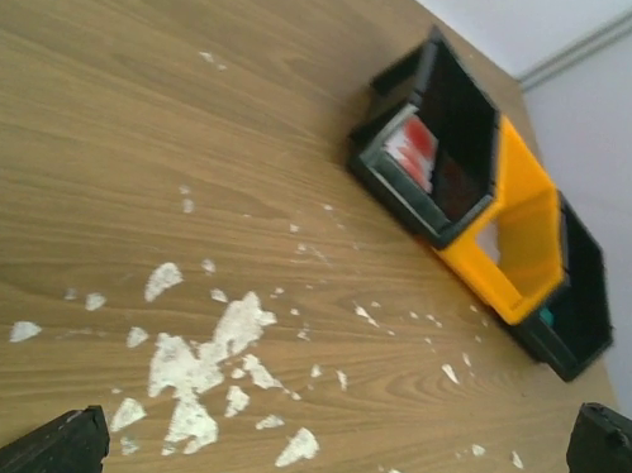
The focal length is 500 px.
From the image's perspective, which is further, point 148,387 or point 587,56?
point 587,56

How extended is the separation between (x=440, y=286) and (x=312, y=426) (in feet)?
0.698

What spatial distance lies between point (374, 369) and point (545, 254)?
0.832 ft

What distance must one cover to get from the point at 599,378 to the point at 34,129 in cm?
73.3

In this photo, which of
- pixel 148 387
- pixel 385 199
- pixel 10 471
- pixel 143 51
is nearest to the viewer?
pixel 10 471

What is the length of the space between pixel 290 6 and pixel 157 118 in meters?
0.213

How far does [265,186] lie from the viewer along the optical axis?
1.167ft

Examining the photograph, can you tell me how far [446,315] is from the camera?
459 millimetres

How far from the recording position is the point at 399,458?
352 mm

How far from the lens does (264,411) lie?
290mm

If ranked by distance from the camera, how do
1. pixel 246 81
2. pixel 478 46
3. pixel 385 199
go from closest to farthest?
1. pixel 246 81
2. pixel 385 199
3. pixel 478 46

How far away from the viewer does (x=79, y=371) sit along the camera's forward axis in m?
0.230

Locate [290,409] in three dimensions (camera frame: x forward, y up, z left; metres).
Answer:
(0.303, -0.107, 0.016)

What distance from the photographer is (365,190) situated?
0.439 m

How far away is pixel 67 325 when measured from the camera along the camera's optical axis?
0.768 ft

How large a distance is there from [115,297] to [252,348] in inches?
3.40

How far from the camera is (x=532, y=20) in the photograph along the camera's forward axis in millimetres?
778

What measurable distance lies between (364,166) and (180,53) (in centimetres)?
15.8

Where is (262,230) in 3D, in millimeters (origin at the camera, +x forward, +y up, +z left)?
(339, 4, 36)

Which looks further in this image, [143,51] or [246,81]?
[246,81]

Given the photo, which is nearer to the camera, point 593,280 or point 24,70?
point 24,70

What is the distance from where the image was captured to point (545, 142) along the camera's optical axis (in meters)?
0.870

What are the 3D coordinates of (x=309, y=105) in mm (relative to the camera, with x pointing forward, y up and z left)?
(426, 110, 5)
